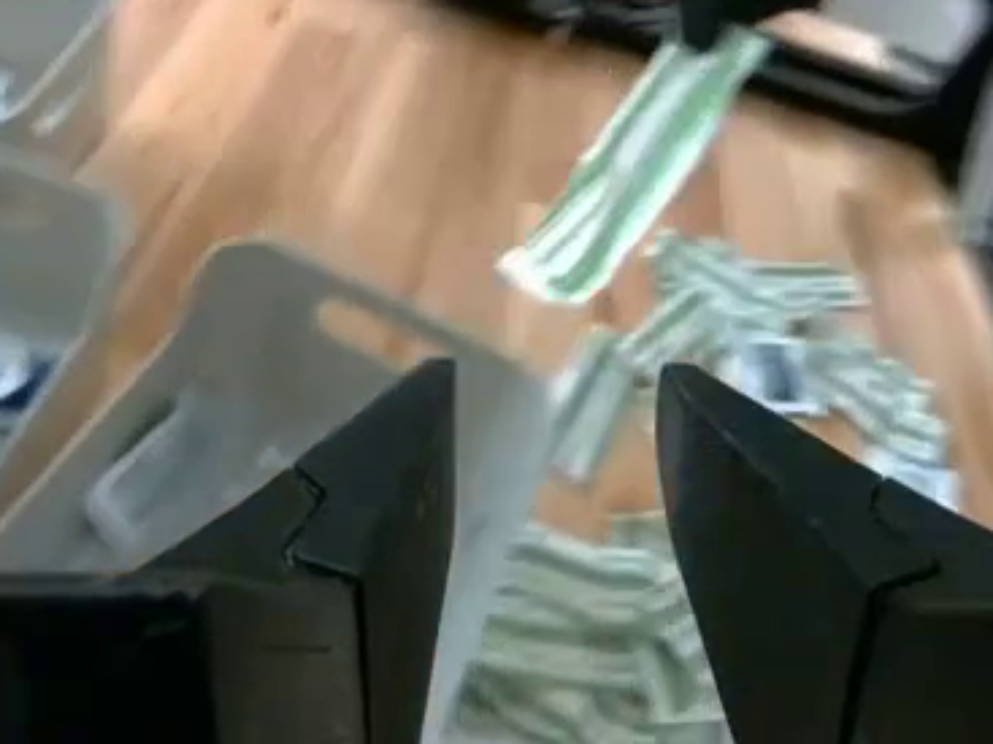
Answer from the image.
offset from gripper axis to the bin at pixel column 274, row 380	left 9.9 cm, then down 11.4 cm
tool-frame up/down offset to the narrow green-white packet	up 1.5 cm
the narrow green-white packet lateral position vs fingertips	right 1.8 cm
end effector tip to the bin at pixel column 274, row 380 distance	27.4 cm
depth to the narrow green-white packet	17.0 cm
